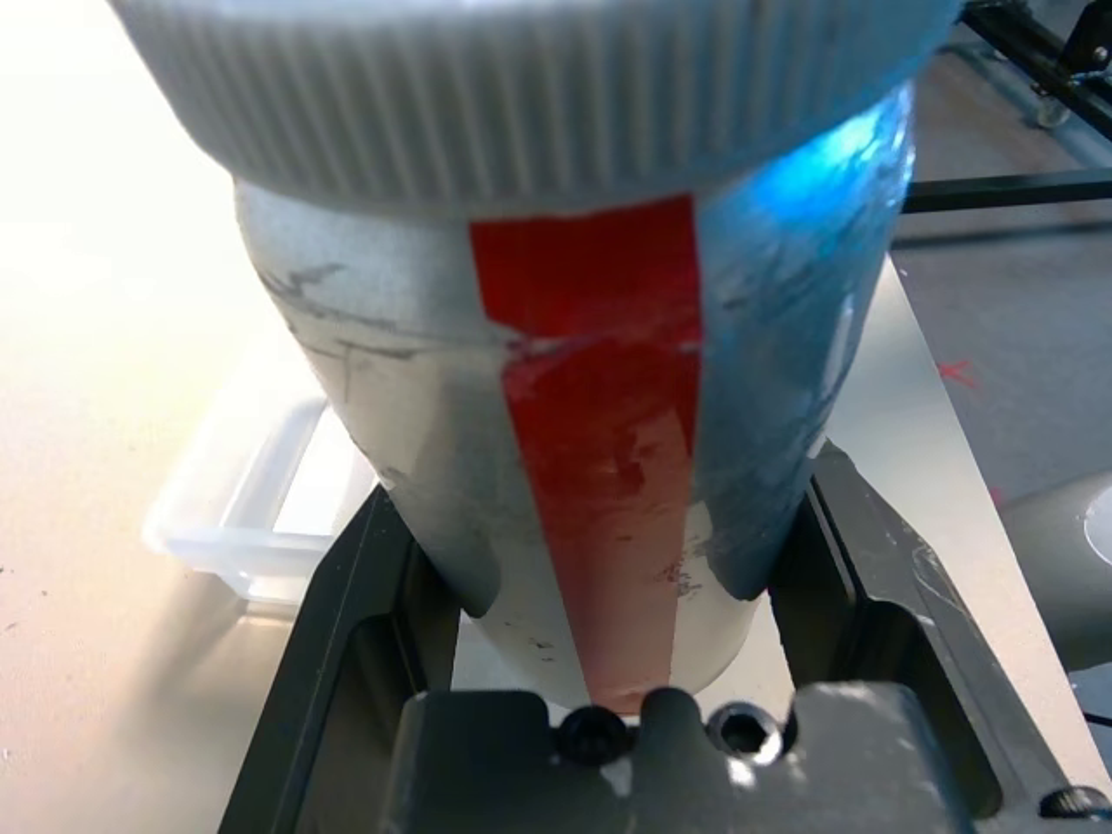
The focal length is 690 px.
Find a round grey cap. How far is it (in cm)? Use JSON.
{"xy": [461, 108], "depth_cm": 4.1}
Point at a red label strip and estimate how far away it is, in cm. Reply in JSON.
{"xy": [596, 291], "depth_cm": 4.9}
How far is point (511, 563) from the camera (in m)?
0.076
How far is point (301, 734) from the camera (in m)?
0.070
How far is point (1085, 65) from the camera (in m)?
1.348
